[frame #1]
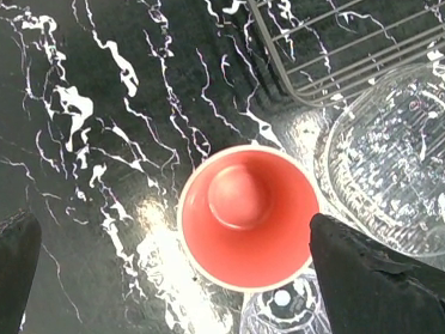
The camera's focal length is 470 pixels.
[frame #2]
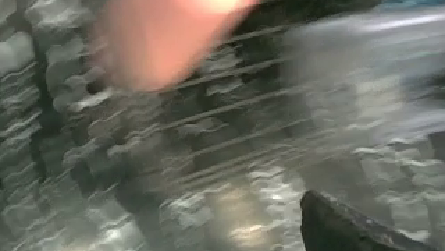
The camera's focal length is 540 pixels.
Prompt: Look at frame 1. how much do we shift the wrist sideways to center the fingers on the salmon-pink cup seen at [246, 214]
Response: 5.6 cm right, more or less.

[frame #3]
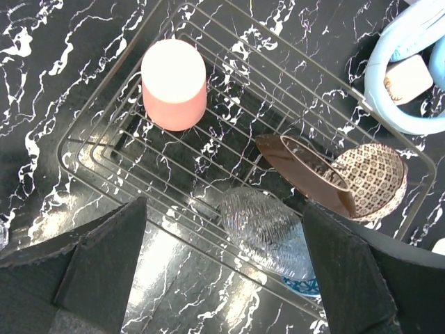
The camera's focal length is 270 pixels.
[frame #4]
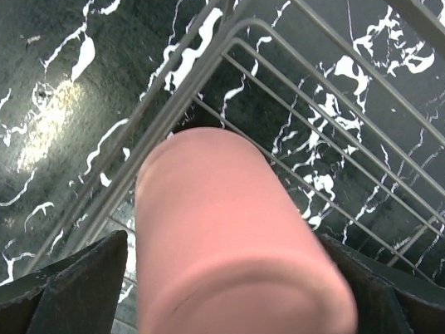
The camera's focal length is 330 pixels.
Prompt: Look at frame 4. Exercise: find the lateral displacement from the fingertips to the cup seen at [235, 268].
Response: Probably 0.5 cm right.

